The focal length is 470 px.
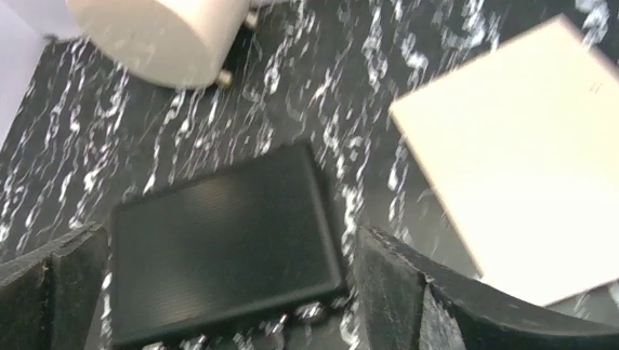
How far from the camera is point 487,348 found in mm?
71

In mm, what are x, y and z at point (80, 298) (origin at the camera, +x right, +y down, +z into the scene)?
(-63, 34, 122)

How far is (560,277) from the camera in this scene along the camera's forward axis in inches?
19.95

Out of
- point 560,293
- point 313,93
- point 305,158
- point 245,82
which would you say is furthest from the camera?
point 245,82

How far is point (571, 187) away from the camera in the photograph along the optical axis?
1.777 ft

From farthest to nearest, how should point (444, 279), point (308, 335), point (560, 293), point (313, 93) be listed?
1. point (313, 93)
2. point (308, 335)
3. point (560, 293)
4. point (444, 279)

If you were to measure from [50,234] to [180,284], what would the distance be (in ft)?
1.05

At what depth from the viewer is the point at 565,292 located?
0.50 m

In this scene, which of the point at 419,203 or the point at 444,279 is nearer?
the point at 444,279

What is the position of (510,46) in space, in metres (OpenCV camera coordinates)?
(0.257, -0.167, 0.643)

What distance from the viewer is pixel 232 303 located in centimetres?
52.0

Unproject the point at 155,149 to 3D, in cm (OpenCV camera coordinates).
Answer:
(-25.3, -4.2, 74.5)

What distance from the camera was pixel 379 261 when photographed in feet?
0.41

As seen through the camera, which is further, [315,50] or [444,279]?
[315,50]

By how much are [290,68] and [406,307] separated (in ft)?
2.21

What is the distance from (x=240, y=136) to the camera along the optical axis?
70.9cm

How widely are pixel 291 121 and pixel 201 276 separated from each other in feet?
0.88

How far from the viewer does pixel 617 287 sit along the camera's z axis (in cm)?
49.5

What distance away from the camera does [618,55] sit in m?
0.61

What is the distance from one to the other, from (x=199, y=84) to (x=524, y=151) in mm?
475

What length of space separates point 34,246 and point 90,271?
712 mm

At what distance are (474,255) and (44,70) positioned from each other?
0.89 metres

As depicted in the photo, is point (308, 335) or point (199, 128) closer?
point (308, 335)
